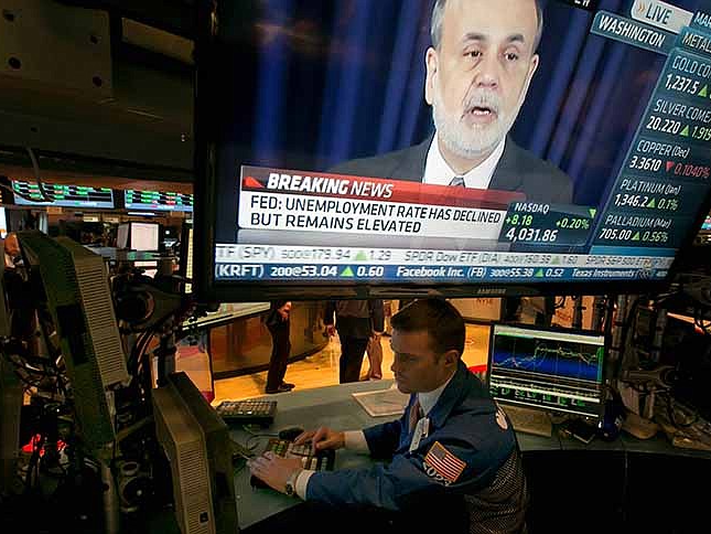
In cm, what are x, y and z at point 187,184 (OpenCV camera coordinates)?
(-107, -52, 260)

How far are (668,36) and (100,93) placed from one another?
4.52ft

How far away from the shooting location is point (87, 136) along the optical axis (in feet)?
4.32

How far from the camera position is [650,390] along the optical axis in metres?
1.79

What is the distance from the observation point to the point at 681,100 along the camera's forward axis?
3.89 feet

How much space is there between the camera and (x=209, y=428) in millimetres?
832

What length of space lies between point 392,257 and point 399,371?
544 millimetres

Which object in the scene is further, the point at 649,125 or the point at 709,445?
the point at 709,445

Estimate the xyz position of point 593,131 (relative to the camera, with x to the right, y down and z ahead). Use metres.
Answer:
(0.68, -0.39, 1.16)

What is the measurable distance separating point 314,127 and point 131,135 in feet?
2.87

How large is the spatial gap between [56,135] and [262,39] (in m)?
0.88

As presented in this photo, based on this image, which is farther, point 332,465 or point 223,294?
point 332,465

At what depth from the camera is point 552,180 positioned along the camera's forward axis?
46.3 inches

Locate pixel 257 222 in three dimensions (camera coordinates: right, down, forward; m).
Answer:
(-0.22, -0.10, 0.90)

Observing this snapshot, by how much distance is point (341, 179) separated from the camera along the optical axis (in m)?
0.94

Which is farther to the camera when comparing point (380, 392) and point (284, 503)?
point (380, 392)

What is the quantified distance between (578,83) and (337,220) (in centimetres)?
74

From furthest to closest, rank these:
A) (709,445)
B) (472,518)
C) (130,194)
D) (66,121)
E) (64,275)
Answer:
(130,194), (709,445), (472,518), (66,121), (64,275)

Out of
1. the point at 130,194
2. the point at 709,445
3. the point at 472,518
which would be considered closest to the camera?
the point at 472,518

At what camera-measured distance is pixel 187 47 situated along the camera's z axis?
37.5 inches

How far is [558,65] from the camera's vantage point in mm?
1040

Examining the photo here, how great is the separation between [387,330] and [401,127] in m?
5.87

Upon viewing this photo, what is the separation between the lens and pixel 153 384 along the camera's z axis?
1109mm
